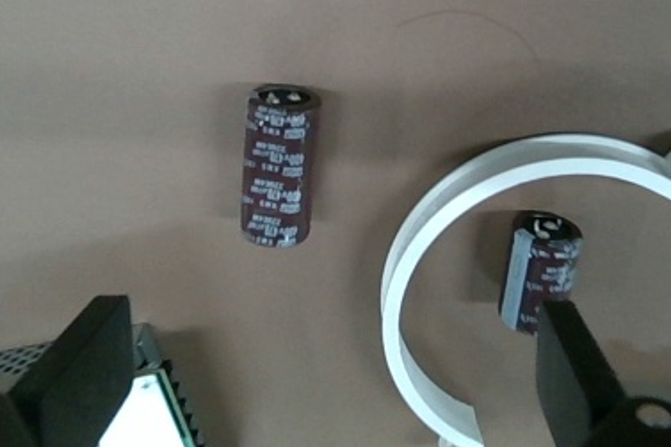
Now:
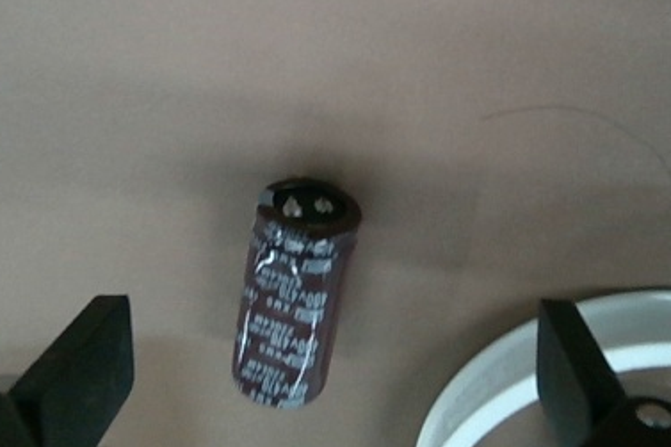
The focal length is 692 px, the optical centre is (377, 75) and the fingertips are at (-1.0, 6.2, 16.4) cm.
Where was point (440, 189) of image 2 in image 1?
[375, 79]
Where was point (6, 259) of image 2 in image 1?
[60, 177]
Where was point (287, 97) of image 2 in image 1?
[262, 26]
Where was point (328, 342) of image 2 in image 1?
[308, 195]
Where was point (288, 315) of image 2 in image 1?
[278, 174]
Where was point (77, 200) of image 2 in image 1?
[112, 123]
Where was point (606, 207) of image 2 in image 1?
[491, 80]
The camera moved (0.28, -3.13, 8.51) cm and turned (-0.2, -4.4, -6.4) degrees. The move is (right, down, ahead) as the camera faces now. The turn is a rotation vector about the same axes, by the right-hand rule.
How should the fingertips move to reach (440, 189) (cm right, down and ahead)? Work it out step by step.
Same point in image 1: (375, 79)
Lens distortion: small
With the camera's turn undone = (375, 79) rotated by (0.2, 4.4, 6.4) degrees = (428, 79)
Disparity in y = 79 − 189 = -110 px
Pixels from centre = 79 − 75 = 4 px
Depth = (focal length × move down − pixels from centre × move ahead) / disparity = (692 × (-3.13) − 4 × 8.51) / (-110) = (-2165.96 − 34.04) / (-110) = -2200 / (-110) = 20.0 cm
Right of the camera = (x − centre x) × depth / focal length = (440 − 377) × 20.0 / 692 = 1.8 cm
Down from the camera = (y − centre y) × depth / focal length = (189 − 75) × 20.0 / 692 = 3.3 cm
Offset = (right, down, depth) − fingertips = (1.8, 3.3, 20.0) − (-1.0, 6.2, 16.4) = (2.8, -2.9, 3.6) cm
Between the fingers? no
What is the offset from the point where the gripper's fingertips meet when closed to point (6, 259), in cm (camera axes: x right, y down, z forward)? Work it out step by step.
Same point in image 1: (60, 177)
Lens distortion: small
With the camera's turn undone = (60, 177) rotated by (0.2, 4.4, 6.4) degrees = (113, 139)
Disparity in y = 139 − 259 = -120 px
Pixels from centre = 139 − 75 = 64 px
Depth = (focal length × move down − pixels from centre × move ahead) / disparity = (692 × (-3.13) − 64 × 8.51) / (-120) = (-2165.96 − 544.64) / (-120) = -2710.6 / (-120) = 22.6 cm
Right of the camera = (x − centre x) × depth / focal length = (6 − 377) × 22.6 / 692 = -12.1 cm
Down from the camera = (y − centre y) × depth / focal length = (259 − 75) × 22.6 / 692 = 6.0 cm
Offset = (right, down, depth) − fingertips = (-12.1, 6.0, 22.6) − (-1.0, 6.2, 16.4) = (-11.1, -0.2, 6.2) cm
Between the fingers? no
